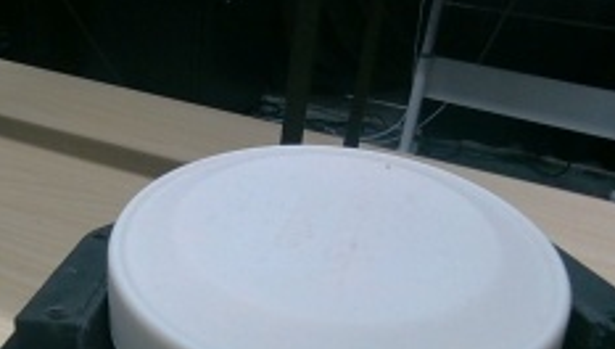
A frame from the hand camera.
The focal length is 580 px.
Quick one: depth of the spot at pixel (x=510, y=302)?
~7.0 centimetres

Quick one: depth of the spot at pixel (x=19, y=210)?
~39.3 centimetres

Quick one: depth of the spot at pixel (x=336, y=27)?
~233.4 centimetres

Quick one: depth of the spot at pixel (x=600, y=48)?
~197.0 centimetres

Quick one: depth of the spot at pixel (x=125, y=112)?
~59.1 centimetres

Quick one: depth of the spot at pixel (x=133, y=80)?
~194.0 centimetres

